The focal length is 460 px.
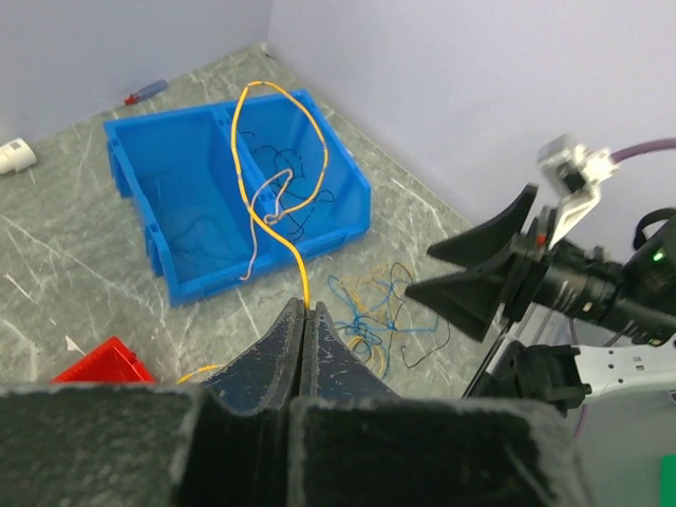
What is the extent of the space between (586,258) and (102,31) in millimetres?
668

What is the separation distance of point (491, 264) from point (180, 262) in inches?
17.03

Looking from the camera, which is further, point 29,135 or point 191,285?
point 29,135

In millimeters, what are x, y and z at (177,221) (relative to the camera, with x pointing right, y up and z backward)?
(-233, 47, -657)

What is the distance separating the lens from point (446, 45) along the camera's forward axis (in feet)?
2.348

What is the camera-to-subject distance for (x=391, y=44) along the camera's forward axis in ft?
2.534

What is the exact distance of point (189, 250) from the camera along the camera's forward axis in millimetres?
640

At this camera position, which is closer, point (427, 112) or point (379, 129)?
point (427, 112)

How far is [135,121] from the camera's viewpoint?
58.7 centimetres

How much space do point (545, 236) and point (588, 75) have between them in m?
0.391

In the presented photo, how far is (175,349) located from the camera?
0.568 meters

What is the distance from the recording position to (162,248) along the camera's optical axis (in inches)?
20.15

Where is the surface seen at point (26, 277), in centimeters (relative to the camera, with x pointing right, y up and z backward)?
(-38.9, -3.0, -55.6)

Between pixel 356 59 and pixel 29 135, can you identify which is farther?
pixel 356 59

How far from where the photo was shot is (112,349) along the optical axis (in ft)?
1.561

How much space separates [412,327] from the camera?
691mm

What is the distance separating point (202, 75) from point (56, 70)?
26.4 centimetres

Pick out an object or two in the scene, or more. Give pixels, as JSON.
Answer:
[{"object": "yellow strand", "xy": [323, 161]}]
